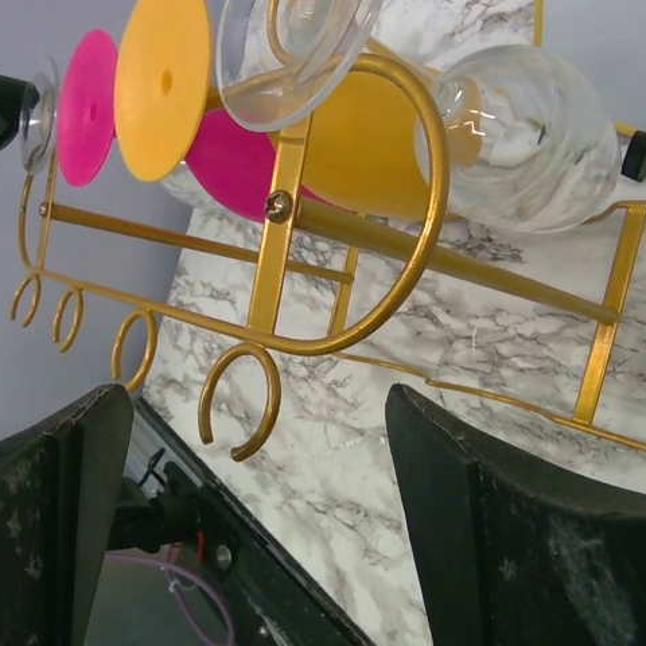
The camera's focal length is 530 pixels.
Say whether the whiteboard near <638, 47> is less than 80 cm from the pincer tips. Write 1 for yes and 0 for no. 1
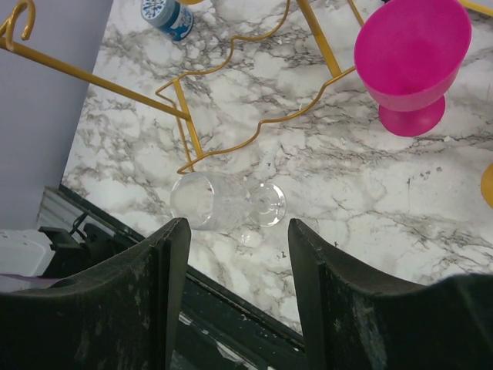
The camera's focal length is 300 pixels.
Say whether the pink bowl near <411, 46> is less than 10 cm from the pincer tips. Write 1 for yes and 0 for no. 0
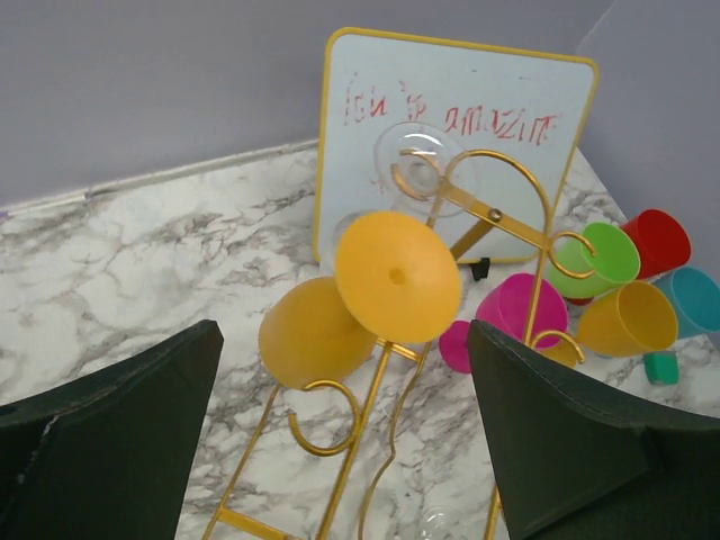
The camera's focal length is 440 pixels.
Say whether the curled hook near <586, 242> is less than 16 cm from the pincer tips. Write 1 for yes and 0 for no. 0
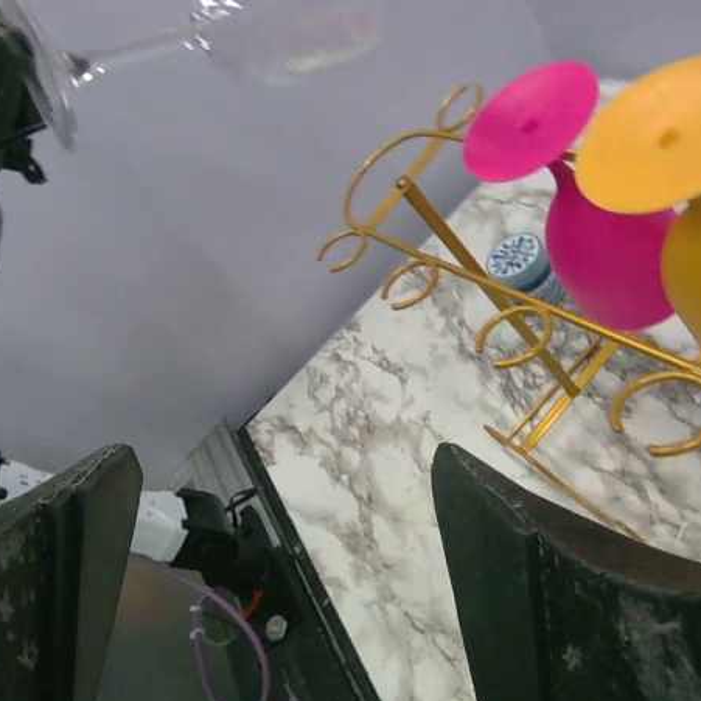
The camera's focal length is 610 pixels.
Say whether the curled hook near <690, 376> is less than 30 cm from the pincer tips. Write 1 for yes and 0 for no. 1
